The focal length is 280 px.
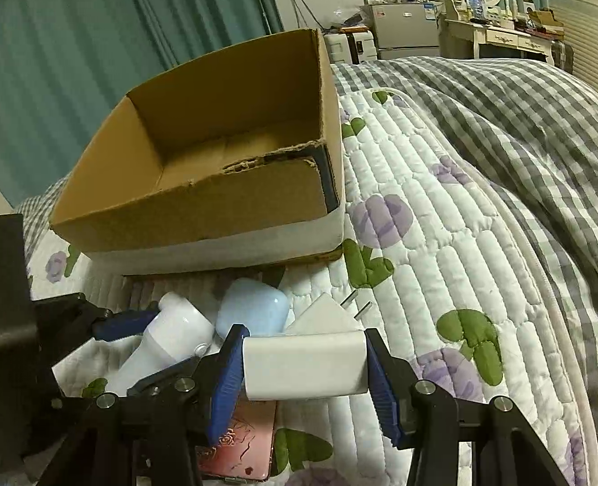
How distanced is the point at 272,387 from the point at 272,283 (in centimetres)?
11.6

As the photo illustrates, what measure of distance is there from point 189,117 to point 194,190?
0.213 meters

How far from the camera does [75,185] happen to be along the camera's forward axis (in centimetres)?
18.1

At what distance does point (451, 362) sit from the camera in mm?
126

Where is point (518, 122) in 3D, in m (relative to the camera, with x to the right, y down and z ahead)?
(0.196, -0.114, 0.174)

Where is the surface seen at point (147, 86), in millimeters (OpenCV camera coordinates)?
(-168, -177, 239)

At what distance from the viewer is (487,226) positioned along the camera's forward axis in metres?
0.153

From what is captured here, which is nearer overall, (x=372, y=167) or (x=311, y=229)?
(x=311, y=229)

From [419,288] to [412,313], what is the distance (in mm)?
16

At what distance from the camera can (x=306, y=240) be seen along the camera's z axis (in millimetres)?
171

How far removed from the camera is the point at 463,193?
6.83 inches

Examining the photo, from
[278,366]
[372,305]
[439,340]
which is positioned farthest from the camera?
[372,305]

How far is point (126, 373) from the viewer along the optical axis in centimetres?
14.9

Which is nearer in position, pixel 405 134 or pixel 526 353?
pixel 526 353

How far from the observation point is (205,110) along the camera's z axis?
278 millimetres

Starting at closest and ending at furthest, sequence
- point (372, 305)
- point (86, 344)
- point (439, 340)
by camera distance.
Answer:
point (439, 340)
point (372, 305)
point (86, 344)

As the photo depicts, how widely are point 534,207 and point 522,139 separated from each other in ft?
0.250

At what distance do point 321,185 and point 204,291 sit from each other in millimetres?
141

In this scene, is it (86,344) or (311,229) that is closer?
(311,229)

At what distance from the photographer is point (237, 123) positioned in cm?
29.7

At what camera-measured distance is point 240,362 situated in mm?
96

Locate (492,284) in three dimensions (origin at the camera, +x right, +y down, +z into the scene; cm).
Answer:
(11.5, 2.3, 13.5)

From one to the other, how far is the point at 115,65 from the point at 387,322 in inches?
73.83
